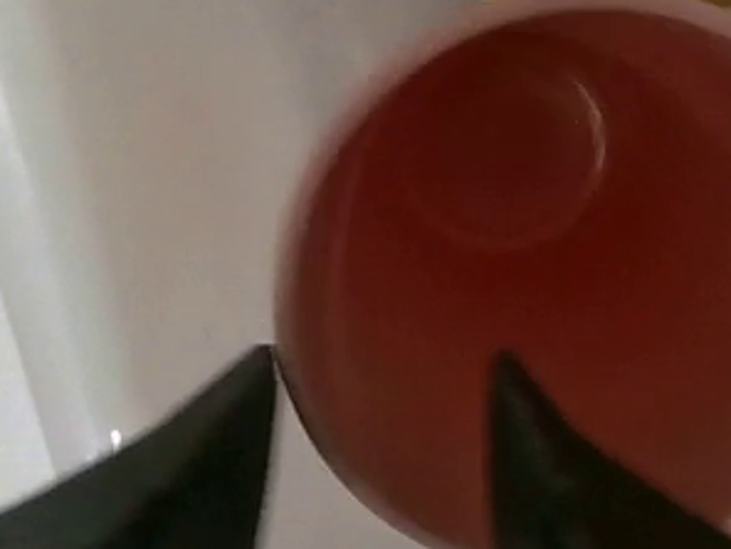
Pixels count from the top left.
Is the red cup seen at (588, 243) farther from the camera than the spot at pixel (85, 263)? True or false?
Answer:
true
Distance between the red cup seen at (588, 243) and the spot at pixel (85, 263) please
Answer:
11.6 centimeters or so.
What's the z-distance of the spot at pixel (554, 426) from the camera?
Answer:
Approximately 10.8 centimeters.
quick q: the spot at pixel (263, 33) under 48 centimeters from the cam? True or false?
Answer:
true
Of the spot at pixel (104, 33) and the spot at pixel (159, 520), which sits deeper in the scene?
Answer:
The spot at pixel (104, 33), by depth.
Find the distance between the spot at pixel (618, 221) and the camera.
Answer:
Roughly 21.0 centimeters from the viewpoint.
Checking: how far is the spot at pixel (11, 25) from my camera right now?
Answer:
Its depth is about 13.3 centimeters.
